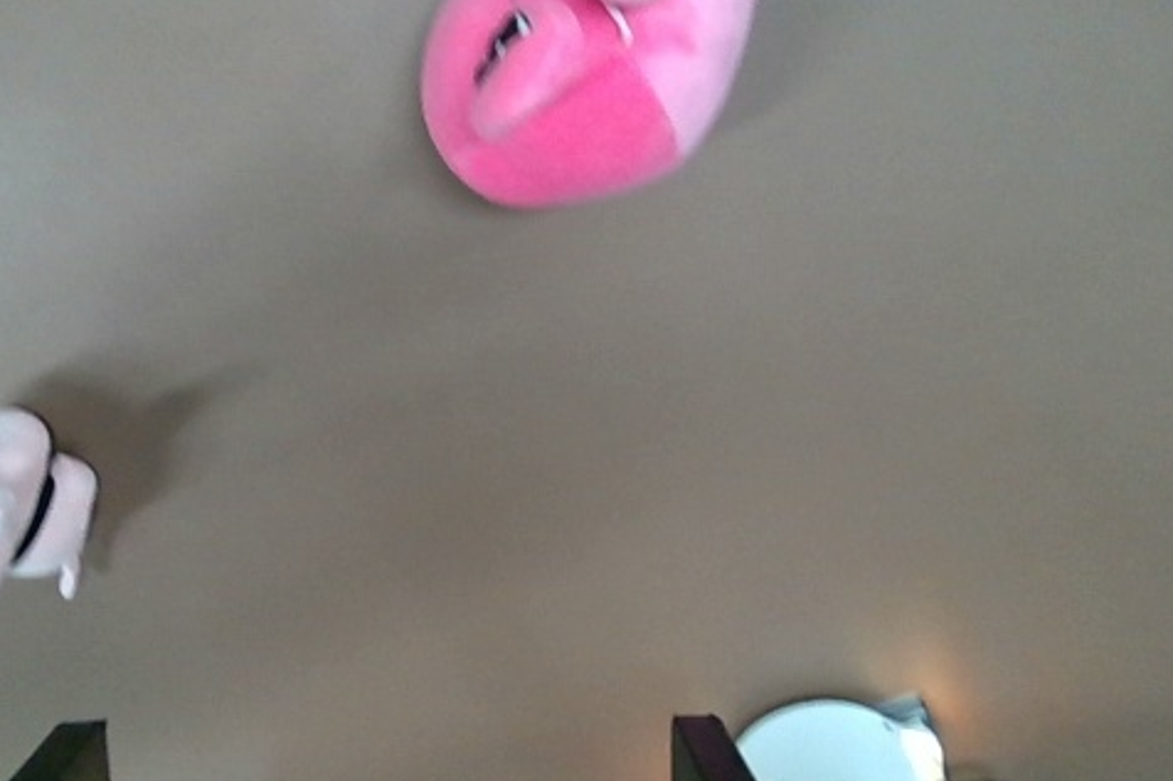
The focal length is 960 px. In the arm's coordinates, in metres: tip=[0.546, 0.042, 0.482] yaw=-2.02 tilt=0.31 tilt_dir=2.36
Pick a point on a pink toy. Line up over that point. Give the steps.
Pink toy: pixel (587, 38)
Where the gripper would land: (502, 200)
Gap right in the picture ≈ 0.041 m
Gap up in the picture ≈ 0.092 m
Picture right, in the arm's axes = (cos(yaw), sin(yaw)) = (cos(-2.02), sin(-2.02)) = (-0.434, -0.901)
Picture up, in the arm's axes = (-sin(yaw), cos(yaw)) = (0.901, -0.434)
Move = gap right × picture right + gap up × picture up = 0.041 × (-0.434, -0.901) + 0.092 × (0.901, -0.434) = (0.065, -0.077) m
Goal = tip + move = (0.546, 0.042) + (0.065, -0.077) = (0.611, -0.035) m
Distance to move = √(0.065² + (-0.077)²) = 0.101 m
Lined up already (within 0.02 m)? 0.101 ≥ 0.02, so no
